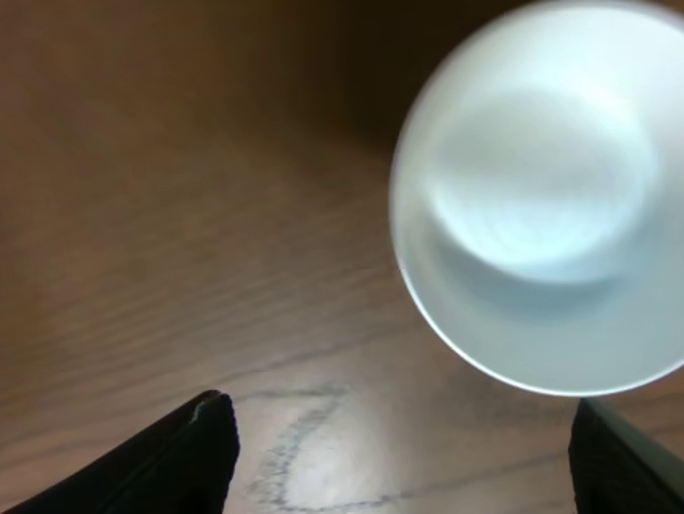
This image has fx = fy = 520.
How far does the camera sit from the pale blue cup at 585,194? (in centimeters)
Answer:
approximately 18.9cm
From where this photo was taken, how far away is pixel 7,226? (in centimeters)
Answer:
approximately 20.7cm
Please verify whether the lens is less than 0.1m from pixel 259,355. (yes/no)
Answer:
no
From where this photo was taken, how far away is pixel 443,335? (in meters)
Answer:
approximately 0.179m
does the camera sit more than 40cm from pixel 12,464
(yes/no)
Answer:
no
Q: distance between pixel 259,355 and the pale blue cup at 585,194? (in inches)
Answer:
approximately 5.5in
